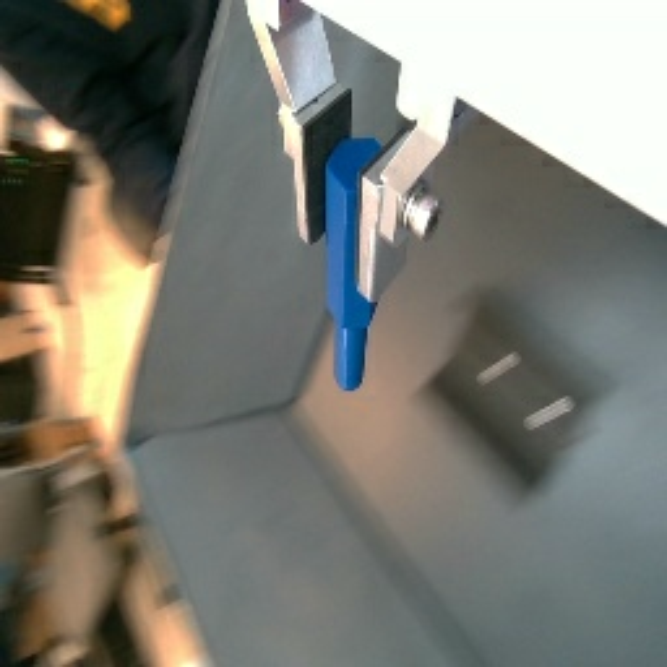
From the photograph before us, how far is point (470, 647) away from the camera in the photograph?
15.83 inches

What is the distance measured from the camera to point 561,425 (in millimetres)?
348

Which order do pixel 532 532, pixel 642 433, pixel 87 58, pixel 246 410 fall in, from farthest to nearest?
pixel 87 58, pixel 246 410, pixel 532 532, pixel 642 433

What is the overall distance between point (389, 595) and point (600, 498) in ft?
0.720

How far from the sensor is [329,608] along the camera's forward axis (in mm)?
438

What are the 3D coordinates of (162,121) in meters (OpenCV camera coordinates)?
(-0.306, -0.298, 0.756)

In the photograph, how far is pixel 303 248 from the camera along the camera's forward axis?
489mm

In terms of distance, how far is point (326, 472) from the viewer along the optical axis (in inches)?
20.19

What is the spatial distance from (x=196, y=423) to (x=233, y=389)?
67 millimetres

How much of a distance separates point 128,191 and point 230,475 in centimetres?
48.6

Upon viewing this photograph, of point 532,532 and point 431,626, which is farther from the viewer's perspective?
point 431,626

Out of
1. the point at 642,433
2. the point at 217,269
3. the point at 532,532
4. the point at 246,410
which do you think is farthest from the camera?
the point at 246,410

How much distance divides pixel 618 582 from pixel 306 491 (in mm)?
316

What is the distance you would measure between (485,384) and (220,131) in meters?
0.346

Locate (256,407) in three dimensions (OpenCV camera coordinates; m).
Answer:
(-0.094, 0.076, 0.550)

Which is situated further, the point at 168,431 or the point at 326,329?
the point at 168,431

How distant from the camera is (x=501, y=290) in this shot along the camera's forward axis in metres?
0.388

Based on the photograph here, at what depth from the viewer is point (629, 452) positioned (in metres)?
0.324

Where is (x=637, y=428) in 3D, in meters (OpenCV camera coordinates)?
(0.248, 0.057, 0.321)

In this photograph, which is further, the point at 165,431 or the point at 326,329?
the point at 165,431

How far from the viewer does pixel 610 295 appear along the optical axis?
333mm

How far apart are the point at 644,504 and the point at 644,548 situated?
2.6 cm

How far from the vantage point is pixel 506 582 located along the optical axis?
1.252ft
